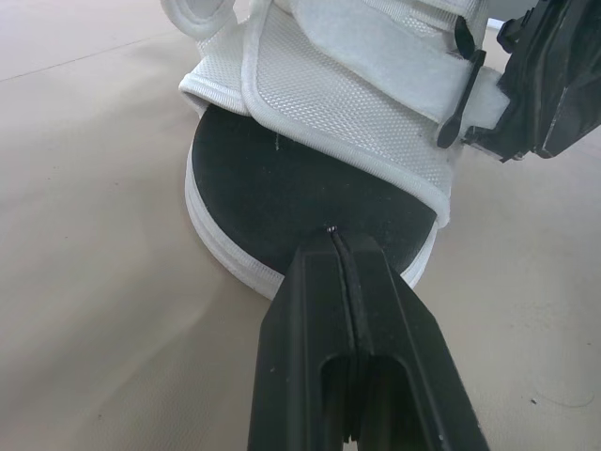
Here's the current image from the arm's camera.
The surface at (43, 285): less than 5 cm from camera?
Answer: no
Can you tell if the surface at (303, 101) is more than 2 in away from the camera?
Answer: yes
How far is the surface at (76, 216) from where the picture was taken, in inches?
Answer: 5.1
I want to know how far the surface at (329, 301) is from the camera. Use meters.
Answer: 0.062
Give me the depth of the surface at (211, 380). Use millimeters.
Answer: 95
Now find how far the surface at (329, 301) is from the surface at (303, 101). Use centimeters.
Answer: 7.5
